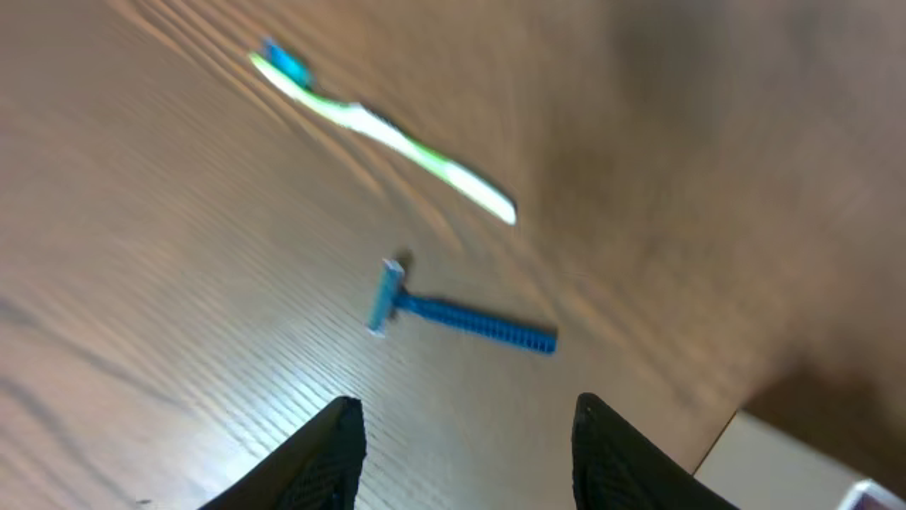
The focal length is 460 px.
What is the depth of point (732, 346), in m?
0.290
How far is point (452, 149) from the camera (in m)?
0.291
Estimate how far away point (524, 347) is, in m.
0.288
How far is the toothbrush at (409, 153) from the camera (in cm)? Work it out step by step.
Real size ≈ 19.7 cm
Edges: (255, 53), (514, 221)
Apparent size = √((514 - 255)² + (221 - 53)²) = 309 px
Depth = focal length × real size / apparent size = 460 × 19.7 / 309 = 29.3 cm
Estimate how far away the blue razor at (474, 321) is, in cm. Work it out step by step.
Real size ≈ 11.6 cm
Edges: (376, 295), (555, 343)
Apparent size = √((555 - 376)² + (343 - 295)²) = 185 px
Depth = focal length × real size / apparent size = 460 × 11.6 / 185 = 28.8 cm
